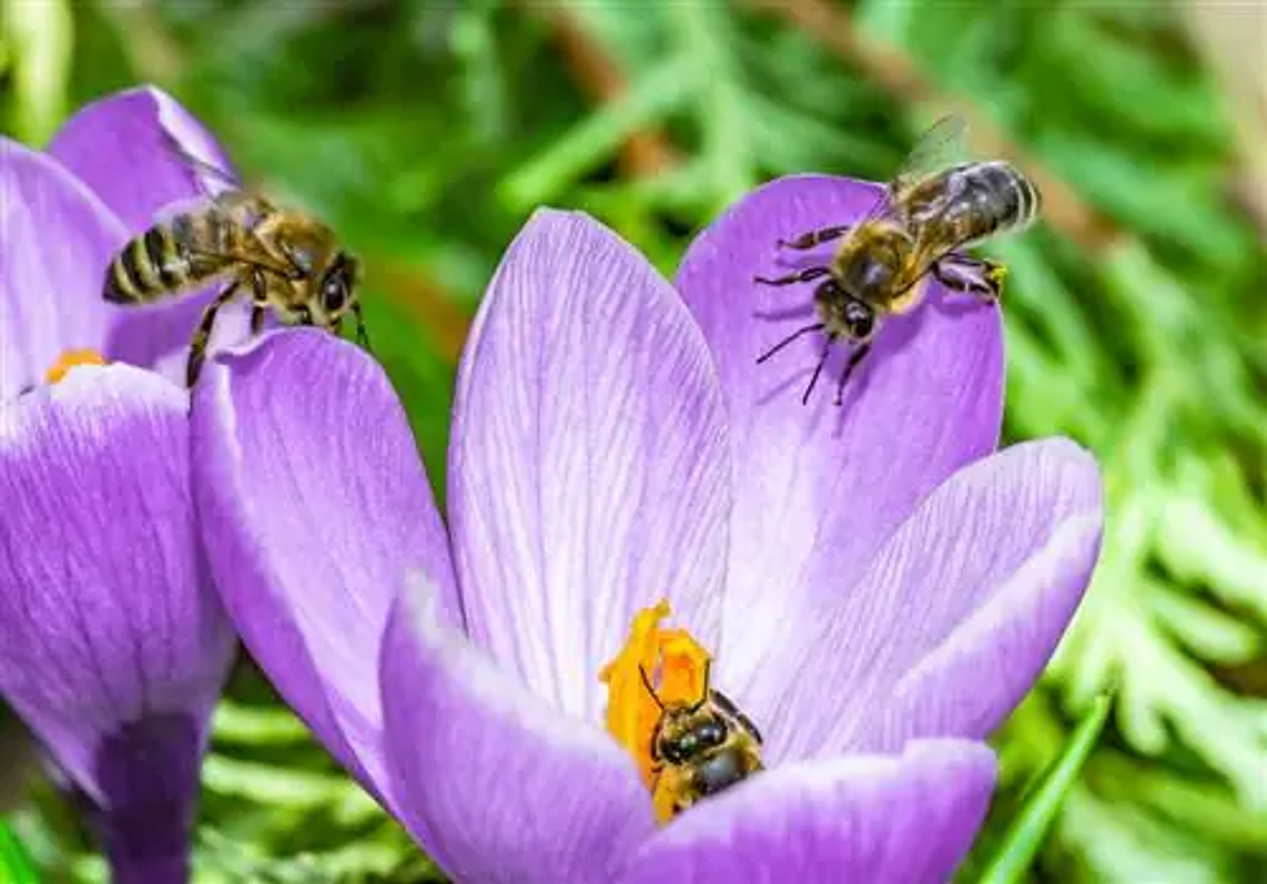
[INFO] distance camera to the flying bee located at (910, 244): 0.173 metres
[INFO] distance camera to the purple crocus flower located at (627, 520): 0.168 metres
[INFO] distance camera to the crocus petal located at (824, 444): 0.169 metres
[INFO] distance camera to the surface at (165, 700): 0.165 metres
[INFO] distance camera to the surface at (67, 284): 0.177 metres
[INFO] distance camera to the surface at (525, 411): 0.165 metres
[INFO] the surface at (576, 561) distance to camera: 0.169 metres
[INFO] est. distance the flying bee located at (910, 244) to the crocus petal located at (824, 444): 0.012 metres
